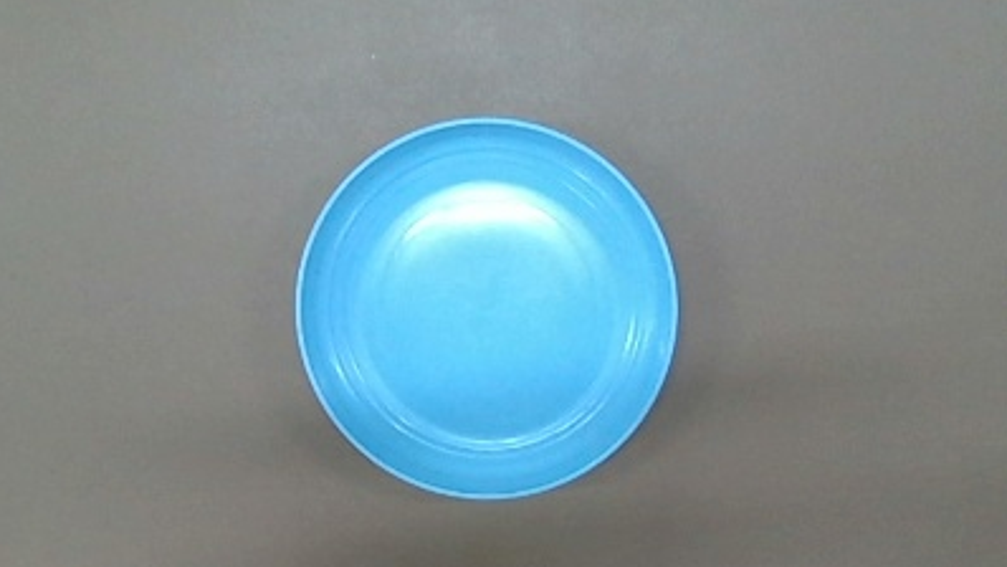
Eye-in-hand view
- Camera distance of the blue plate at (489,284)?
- Around 52 centimetres.
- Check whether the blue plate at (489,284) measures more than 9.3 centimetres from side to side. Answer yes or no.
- Yes.
